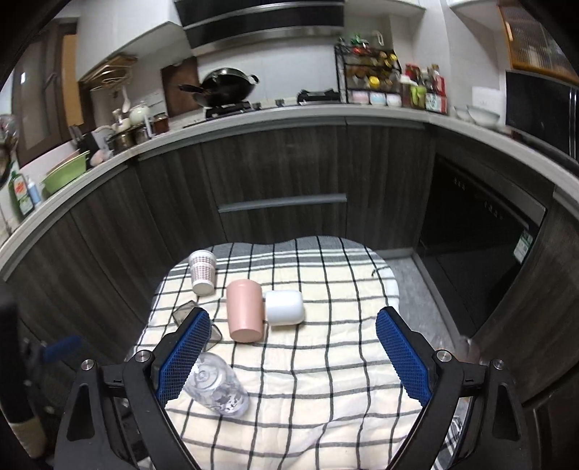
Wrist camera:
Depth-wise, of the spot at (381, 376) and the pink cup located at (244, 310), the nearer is the spot at (381, 376).
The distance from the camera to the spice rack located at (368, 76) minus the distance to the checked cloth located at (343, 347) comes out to 57.9 centimetres.
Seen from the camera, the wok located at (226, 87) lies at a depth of 78.6 centimetres.
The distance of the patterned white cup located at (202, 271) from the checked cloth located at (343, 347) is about 33.9 centimetres.
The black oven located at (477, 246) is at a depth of 56.3 centimetres.
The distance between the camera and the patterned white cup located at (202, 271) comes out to 47.7 centimetres.
